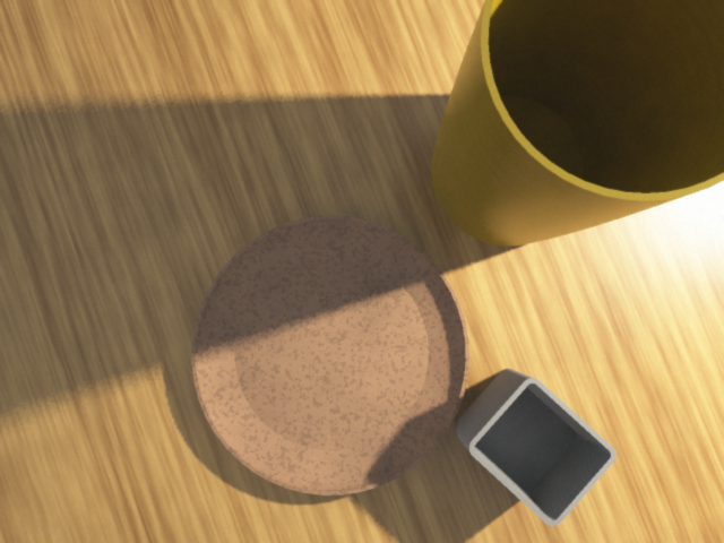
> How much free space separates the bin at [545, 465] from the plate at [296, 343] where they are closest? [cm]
Approx. 0.6cm
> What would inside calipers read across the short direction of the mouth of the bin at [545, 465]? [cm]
Approx. 5.5cm
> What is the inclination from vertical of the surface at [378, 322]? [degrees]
Approx. 90 deg
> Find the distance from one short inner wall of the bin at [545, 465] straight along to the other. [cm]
Approx. 6.5cm
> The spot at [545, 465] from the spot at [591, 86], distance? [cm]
Approx. 25.6cm
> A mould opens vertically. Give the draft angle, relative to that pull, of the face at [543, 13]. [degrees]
Approx. 1 deg
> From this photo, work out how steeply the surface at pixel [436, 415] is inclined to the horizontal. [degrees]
Approx. 28 deg
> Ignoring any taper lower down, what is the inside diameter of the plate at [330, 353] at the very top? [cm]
Approx. 18.5cm
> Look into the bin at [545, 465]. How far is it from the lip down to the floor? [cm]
Approx. 5.8cm
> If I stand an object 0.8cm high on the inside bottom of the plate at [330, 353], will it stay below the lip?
Yes
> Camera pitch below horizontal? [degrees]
Approx. 86 deg
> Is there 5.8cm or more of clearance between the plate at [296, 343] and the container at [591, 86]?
No
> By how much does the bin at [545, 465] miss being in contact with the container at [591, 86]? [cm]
Approx. 8.4cm
